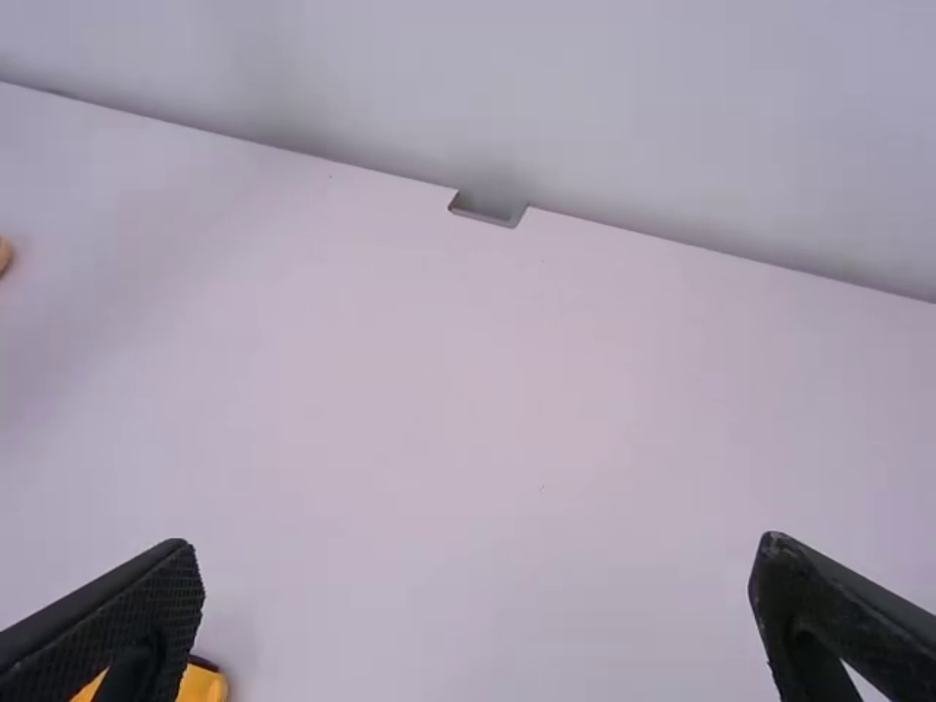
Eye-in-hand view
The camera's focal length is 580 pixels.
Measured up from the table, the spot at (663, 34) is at 0.146 m.
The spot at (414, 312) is 0.000 m above the table.
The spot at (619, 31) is 0.144 m above the table.
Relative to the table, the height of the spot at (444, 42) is 0.118 m.
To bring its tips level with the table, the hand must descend 0.238 m.
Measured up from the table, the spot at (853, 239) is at 0.022 m.
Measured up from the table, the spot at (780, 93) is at 0.121 m.
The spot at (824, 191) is 0.056 m above the table.
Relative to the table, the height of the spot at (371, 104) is 0.052 m.
